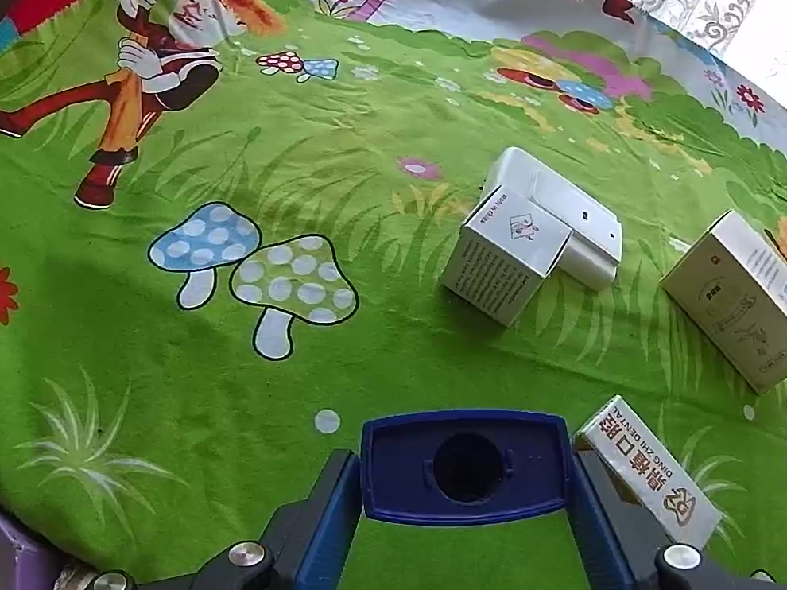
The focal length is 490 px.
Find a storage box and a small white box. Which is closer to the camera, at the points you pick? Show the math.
Storage box: at (732, 282), depth ≈ 24.1 cm
Small white box: at (511, 243), depth ≈ 20.0 cm
Depths: 20.0 < 24.1
Closer: small white box
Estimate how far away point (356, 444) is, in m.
0.18
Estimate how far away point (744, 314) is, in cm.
24.2
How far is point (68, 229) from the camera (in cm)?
18.3
